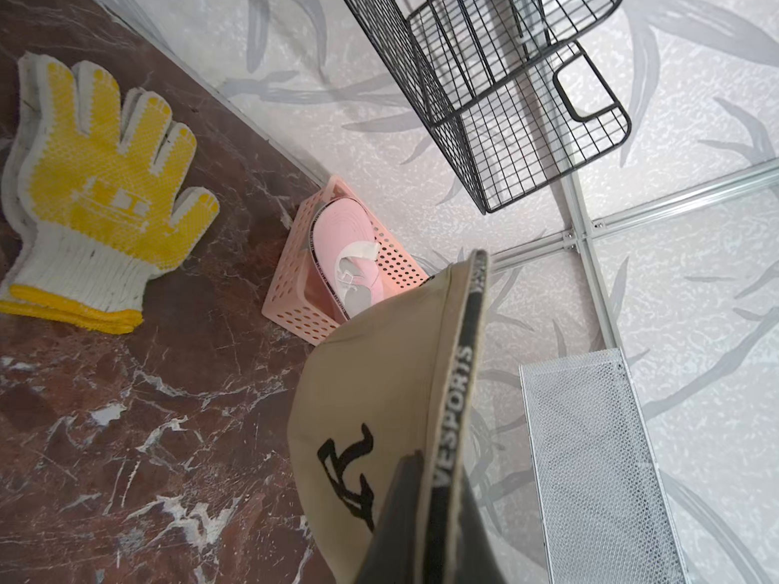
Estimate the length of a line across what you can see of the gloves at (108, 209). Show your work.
Real size ≈ 21.5 cm
Opposite edges: (91, 329), (123, 104)
Apparent size = √((123 − 91)² + (329 − 104)²) = 227 px
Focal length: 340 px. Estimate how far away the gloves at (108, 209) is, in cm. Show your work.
Distance from the camera = focal length × real size ÷ apparent size = 340 × 21.5 ÷ 227 = 32.2 cm
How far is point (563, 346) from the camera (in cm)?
72.9
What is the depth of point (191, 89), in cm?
41.3
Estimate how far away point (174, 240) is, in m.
0.339
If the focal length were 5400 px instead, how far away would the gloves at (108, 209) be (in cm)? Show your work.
Distance from the camera = focal length × real size ÷ apparent size = 5400 × 21.5 ÷ 227 = 511.5 cm
